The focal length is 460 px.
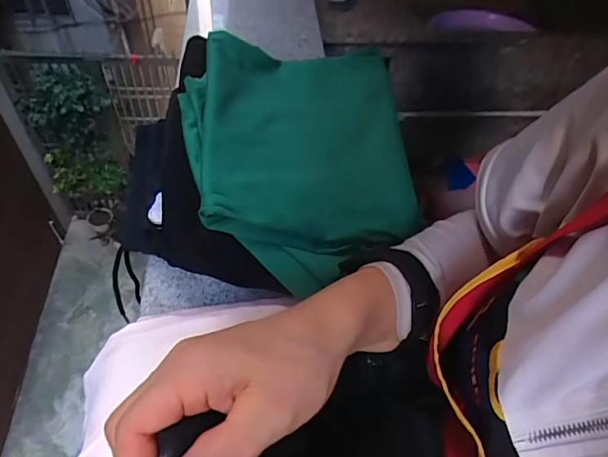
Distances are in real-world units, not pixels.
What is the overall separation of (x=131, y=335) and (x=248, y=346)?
0.18 metres

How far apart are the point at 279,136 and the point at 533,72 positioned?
3.479ft

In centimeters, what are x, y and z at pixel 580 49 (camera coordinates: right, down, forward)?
(67.2, -43.4, 112.6)

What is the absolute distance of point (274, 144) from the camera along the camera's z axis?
388 millimetres

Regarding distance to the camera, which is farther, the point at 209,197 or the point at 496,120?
the point at 496,120

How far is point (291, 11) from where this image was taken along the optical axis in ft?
2.29

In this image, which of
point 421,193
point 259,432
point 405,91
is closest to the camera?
point 259,432

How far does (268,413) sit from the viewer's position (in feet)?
0.63

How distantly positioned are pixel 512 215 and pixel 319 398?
16.0 centimetres

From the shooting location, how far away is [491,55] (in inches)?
44.84

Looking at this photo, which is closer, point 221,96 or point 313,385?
point 313,385

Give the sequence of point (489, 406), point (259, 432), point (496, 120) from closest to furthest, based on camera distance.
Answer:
point (259, 432) < point (489, 406) < point (496, 120)

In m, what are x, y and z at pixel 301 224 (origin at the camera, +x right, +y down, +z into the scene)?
(-0.002, -0.003, 0.351)

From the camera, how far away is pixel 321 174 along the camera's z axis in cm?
38.1

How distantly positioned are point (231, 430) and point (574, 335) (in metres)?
0.14

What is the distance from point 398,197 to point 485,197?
0.08 m

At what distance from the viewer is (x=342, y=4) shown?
129.3 centimetres

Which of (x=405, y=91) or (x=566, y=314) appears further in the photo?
(x=405, y=91)

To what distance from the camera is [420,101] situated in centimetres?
118.0

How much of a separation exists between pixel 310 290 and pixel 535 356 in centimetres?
18.0

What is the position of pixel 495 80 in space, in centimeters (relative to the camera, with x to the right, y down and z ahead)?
(48.9, -37.8, 118.5)

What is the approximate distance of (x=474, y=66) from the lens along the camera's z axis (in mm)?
1150

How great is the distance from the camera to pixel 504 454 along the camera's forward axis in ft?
0.65
